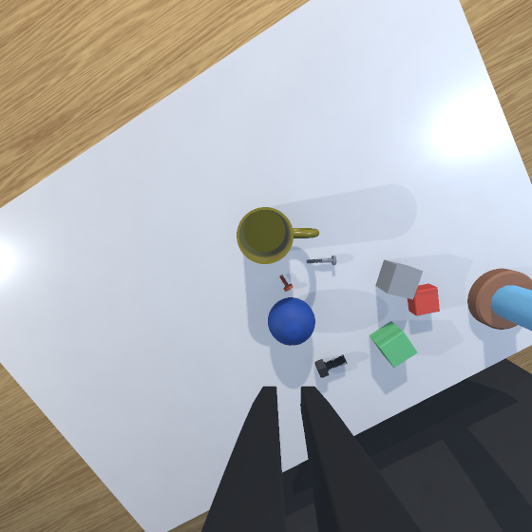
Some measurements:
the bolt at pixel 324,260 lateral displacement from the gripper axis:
7.0cm to the right.
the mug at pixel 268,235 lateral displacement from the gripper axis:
1.1cm to the left.
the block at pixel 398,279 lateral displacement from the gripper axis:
16.5cm to the right.
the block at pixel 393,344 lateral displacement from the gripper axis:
16.7cm to the right.
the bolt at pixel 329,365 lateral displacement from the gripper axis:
8.2cm to the right.
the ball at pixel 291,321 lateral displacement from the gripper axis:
1.9cm to the right.
